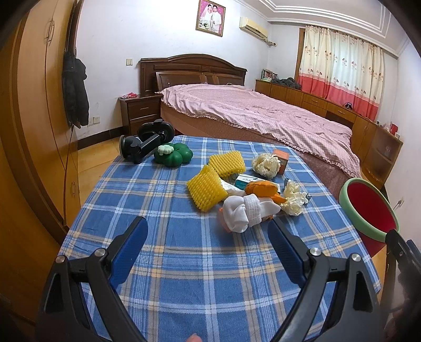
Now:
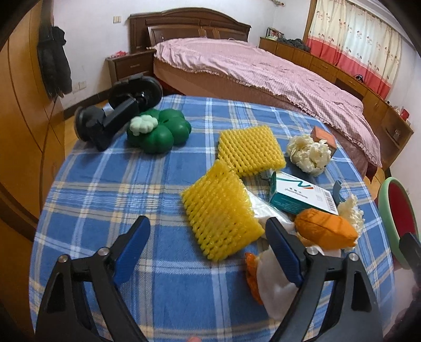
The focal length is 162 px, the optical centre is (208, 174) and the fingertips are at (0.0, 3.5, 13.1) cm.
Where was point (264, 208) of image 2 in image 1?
[229, 185]
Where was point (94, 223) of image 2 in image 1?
[134, 196]
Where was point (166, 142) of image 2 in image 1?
[178, 160]
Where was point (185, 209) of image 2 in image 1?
[188, 189]
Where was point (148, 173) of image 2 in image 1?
[167, 175]
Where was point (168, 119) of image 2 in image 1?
[179, 148]
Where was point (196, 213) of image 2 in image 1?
[194, 189]
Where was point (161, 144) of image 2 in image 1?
[175, 161]
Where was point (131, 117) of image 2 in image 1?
[157, 146]
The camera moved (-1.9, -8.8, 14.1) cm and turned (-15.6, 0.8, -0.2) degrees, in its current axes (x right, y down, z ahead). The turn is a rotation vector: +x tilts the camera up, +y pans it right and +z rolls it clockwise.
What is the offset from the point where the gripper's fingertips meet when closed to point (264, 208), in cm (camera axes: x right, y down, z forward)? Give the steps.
Same point in image 1: (229, 185)
Lens distortion: small
With the camera's turn undone = (229, 185) rotated by (15.6, -0.8, 0.2) degrees = (227, 140)
Shift in y = 140 − 208 = -68 px
Pixels from centre = 140 − 174 = -34 px
Depth = (focal length × move down − pixels from centre × move ahead) / shift = (162 × (-8.8) − (-34) × 14.1) / (-68) = (-1425.6 − (-479.4)) / (-68) = -946.2 / (-68) = 13.9 cm
Right of the camera ≈ 5.1 cm
Down from the camera ≈ 3.1 cm
Offset = (right, down, depth) − fingertips = (5.1, 3.1, 13.9) − (0.0, 3.5, 13.1) = (5.1, -0.4, 0.8) cm
Between the fingers? no
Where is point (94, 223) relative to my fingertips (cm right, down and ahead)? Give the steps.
Same point in image 1: (134, 196)
Lens distortion: too large to triangulate
Estimated depth ≈ 13.9 cm
Right of the camera ≈ -12.5 cm
Down from the camera ≈ 5.4 cm
Offset = (right, down, depth) − fingertips = (-12.5, 5.4, 13.9) − (0.0, 3.5, 13.1) = (-12.5, 1.9, 0.8) cm
Between the fingers? no
